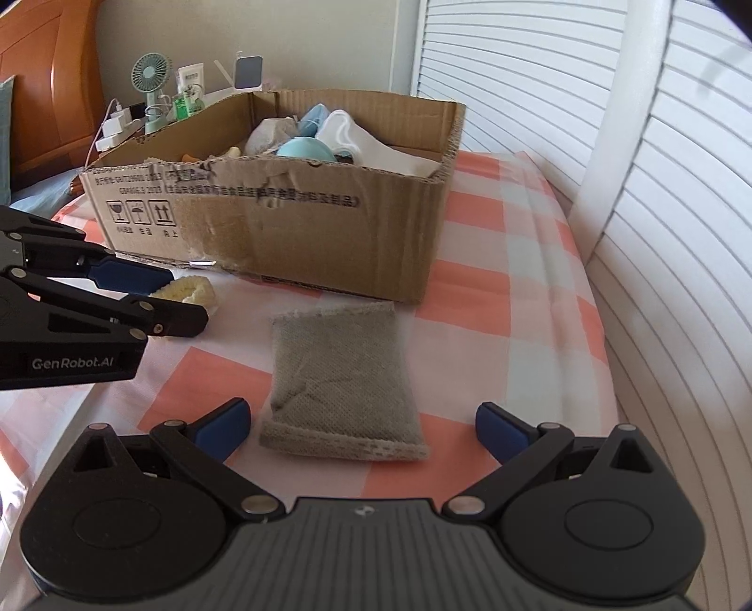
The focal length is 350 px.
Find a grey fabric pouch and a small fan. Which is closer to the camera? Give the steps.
Grey fabric pouch: pixel (341, 383), depth ≈ 15.2 cm
Small fan: pixel (151, 75), depth ≈ 54.1 cm
Comparison: 15.2 < 54.1
Answer: grey fabric pouch
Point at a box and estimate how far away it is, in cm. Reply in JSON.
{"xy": [306, 221], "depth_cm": 16.5}
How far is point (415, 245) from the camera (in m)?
0.160
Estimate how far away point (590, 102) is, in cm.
26.8
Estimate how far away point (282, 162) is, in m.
0.144
